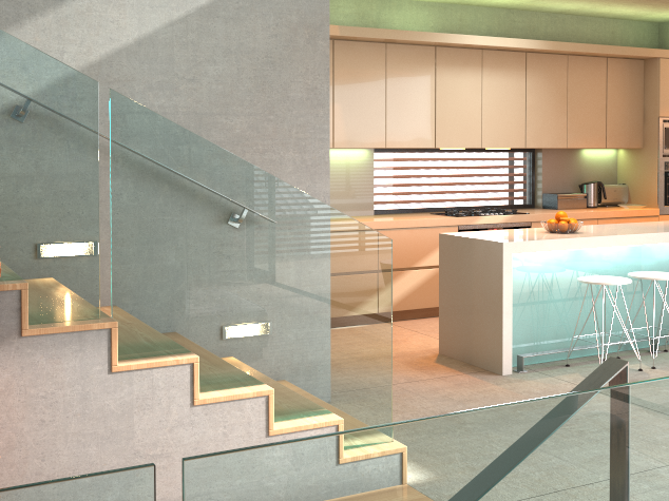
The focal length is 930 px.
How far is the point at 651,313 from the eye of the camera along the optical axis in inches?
279

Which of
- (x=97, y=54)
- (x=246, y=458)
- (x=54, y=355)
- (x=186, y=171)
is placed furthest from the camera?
(x=97, y=54)

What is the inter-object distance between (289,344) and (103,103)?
1.78 metres

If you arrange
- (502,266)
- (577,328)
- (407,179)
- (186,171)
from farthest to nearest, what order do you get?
(407,179)
(577,328)
(502,266)
(186,171)

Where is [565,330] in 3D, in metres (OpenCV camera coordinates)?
(1.67, 0.58, 6.72)

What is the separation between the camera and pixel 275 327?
4.08 m

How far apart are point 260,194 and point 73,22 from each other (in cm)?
165

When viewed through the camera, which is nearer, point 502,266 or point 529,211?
point 502,266

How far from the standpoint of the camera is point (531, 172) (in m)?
9.72

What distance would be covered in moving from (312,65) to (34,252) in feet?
7.80

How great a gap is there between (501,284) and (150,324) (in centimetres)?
304

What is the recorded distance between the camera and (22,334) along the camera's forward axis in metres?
3.54

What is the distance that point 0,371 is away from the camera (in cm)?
352

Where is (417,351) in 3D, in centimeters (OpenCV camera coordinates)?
(63, 76, 708)

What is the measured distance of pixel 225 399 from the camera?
3.91 m

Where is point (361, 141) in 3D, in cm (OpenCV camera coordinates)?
(24, -96, 821)

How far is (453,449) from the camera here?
77.1 inches

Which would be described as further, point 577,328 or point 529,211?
point 529,211

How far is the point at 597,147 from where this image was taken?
941 centimetres

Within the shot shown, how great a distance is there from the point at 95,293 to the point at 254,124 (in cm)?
190

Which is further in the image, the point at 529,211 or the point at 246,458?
the point at 529,211

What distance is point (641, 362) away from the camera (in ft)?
20.9

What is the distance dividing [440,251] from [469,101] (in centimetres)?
230
